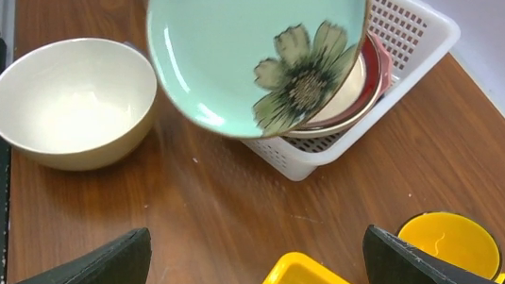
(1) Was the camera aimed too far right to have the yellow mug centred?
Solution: No
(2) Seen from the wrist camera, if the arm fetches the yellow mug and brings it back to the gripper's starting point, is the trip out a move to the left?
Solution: No
